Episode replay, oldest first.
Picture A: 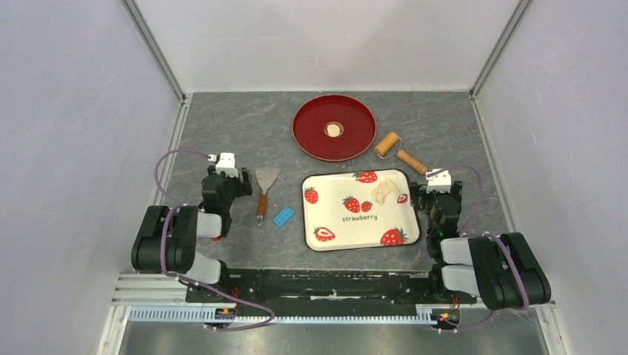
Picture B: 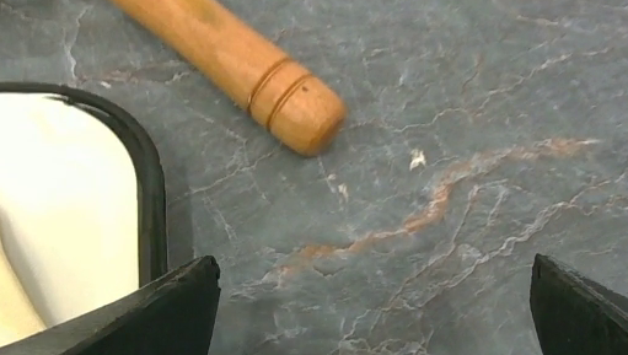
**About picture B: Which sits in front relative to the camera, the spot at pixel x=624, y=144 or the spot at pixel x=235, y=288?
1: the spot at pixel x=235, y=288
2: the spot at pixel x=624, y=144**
1

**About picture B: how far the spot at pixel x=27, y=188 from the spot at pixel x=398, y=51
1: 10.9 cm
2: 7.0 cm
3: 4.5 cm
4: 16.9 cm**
4

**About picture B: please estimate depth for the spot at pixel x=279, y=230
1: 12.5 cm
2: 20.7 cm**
2

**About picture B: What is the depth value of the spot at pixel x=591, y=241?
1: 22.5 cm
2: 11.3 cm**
1

